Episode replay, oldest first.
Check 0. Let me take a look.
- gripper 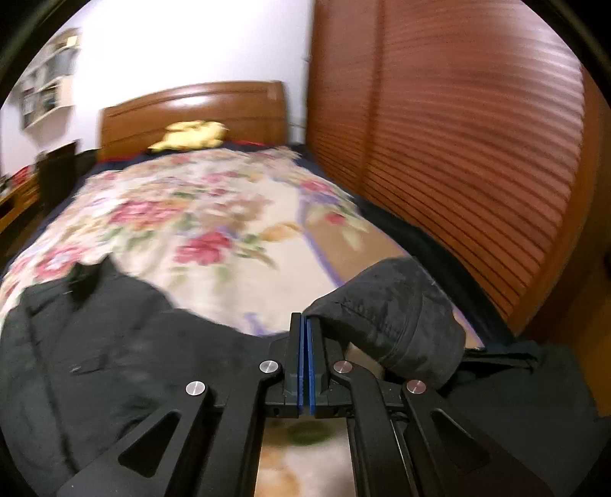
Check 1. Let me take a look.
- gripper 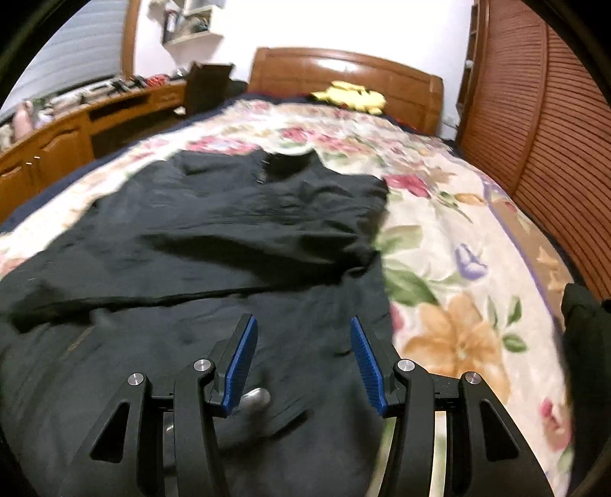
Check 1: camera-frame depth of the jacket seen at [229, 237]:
0.212 meters
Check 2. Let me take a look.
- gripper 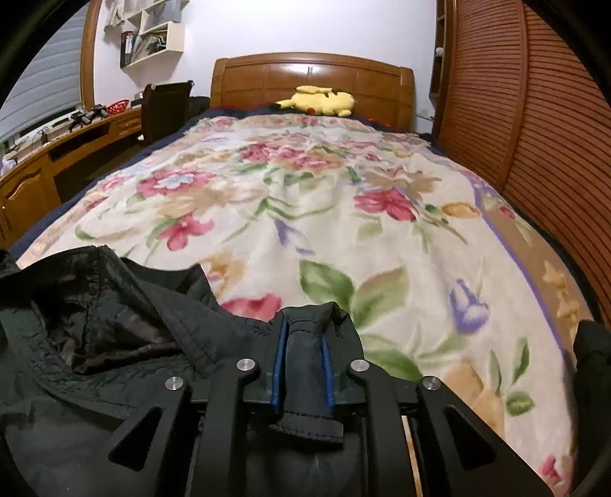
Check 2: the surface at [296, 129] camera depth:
1.009 meters
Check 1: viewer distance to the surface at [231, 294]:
0.210 meters
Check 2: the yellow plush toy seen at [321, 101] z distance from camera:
1.119 meters
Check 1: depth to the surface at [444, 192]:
0.516 meters
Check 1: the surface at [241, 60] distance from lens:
1.296 meters
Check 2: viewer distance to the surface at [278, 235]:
0.331 meters
